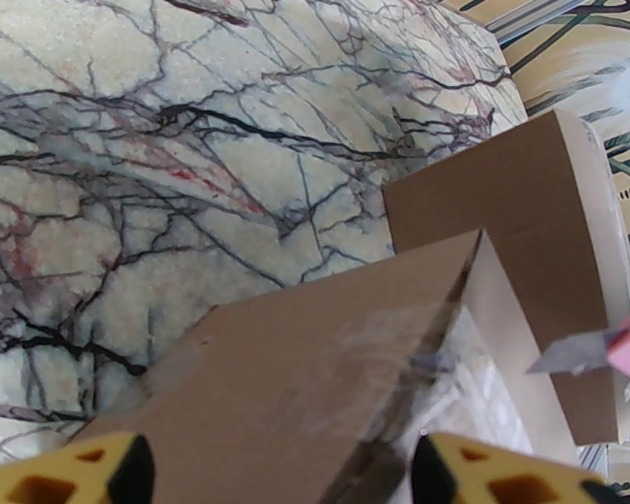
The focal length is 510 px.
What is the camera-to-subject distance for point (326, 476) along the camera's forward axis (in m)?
0.10

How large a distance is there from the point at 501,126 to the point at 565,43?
27.3 cm

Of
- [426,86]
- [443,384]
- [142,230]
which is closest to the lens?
[443,384]

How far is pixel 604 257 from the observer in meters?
0.28

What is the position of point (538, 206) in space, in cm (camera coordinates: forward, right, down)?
(30.6, 14.9, -2.8)

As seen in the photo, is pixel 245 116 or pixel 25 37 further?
pixel 245 116

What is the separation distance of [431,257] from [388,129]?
0.981 ft

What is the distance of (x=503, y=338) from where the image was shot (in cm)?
15.3

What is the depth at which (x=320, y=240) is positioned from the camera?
1.130ft

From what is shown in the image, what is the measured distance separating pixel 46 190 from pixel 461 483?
22.5 centimetres

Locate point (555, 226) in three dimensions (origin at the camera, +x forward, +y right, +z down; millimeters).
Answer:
(297, 157, -14)

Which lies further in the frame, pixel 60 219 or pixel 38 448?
pixel 60 219

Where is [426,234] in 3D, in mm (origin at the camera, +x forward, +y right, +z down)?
(379, 86, -12)

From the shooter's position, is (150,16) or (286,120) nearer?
(150,16)

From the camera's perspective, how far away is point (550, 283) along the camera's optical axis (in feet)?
0.98

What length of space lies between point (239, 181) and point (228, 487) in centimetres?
22.3

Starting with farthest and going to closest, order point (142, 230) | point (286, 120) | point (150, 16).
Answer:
point (286, 120) → point (150, 16) → point (142, 230)

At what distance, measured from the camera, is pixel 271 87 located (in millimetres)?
348

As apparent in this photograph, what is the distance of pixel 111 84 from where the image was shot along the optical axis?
0.845 feet

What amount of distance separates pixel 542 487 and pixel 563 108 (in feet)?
2.79

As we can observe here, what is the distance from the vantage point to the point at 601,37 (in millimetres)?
686

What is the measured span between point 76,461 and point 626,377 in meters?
0.32

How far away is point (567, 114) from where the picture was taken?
0.31 metres
